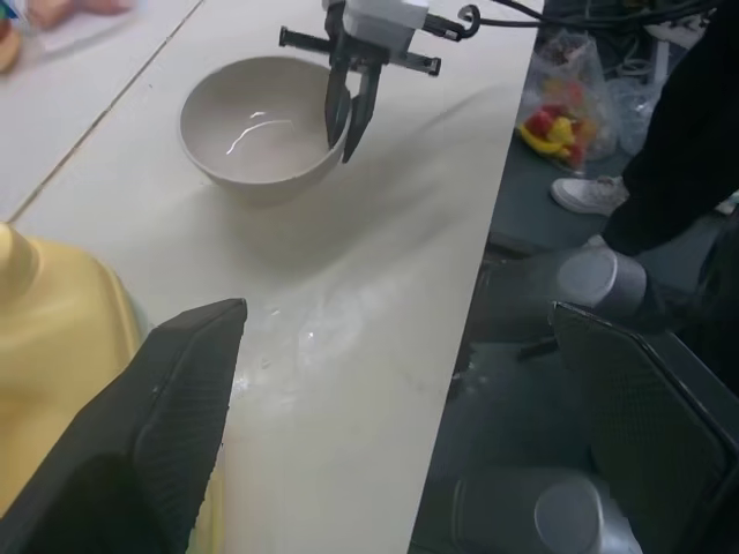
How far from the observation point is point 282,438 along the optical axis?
0.300m

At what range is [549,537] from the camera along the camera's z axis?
0.339 m

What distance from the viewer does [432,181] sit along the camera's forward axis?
400 mm

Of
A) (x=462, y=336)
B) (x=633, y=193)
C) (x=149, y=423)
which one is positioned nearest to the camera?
(x=149, y=423)

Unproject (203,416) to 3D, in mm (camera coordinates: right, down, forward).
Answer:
(-28, 23, 75)

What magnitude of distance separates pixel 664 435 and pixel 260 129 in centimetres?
36.5

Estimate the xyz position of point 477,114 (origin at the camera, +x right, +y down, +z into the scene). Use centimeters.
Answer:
(10.5, -15.9, 43.9)

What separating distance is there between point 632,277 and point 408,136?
0.806 feet

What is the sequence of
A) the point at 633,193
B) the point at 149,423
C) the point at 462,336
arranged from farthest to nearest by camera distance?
1. the point at 633,193
2. the point at 462,336
3. the point at 149,423

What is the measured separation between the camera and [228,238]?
1.208ft

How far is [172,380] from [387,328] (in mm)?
275

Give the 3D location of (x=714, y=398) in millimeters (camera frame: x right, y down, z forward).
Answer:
(49, 17, 63)

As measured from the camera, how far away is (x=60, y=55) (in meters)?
0.465

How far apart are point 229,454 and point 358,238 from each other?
0.186 meters

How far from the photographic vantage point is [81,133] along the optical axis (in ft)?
1.371

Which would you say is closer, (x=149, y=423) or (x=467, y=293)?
(x=149, y=423)

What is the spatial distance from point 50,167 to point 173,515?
44.1 cm

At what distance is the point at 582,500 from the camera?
12.93 inches

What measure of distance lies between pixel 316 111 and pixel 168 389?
1.101ft

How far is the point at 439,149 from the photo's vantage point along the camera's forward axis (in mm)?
417

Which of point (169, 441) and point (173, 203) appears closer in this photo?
point (169, 441)

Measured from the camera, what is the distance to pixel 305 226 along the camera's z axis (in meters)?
0.373

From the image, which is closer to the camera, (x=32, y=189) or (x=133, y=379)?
(x=133, y=379)
